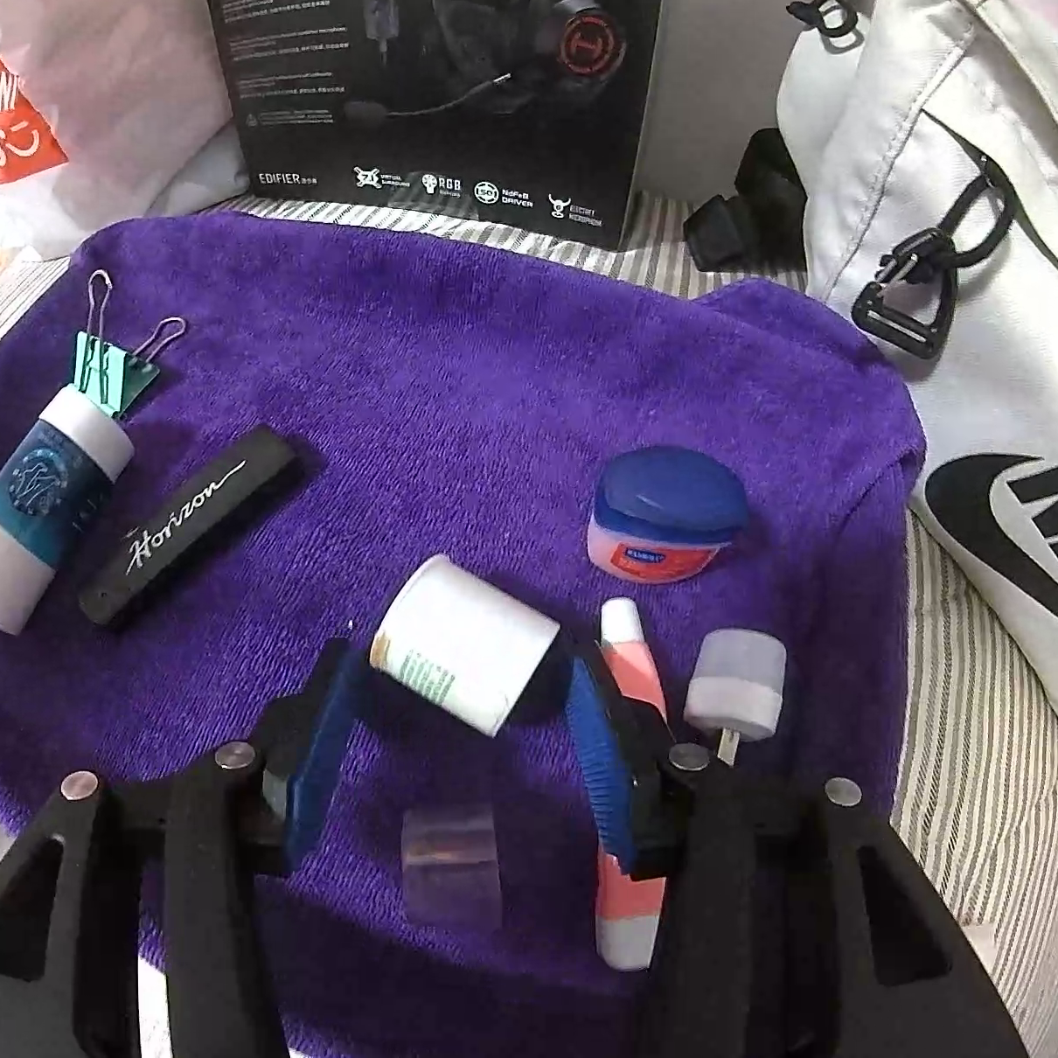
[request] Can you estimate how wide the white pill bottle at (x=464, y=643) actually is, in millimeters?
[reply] About 32 mm
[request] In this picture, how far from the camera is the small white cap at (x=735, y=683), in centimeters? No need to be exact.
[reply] About 10 cm
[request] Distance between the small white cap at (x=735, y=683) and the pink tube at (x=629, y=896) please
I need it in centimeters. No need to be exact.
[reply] About 5 cm
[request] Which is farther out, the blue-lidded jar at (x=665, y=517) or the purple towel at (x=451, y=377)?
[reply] The purple towel
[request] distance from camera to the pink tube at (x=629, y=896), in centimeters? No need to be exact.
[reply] About 9 cm
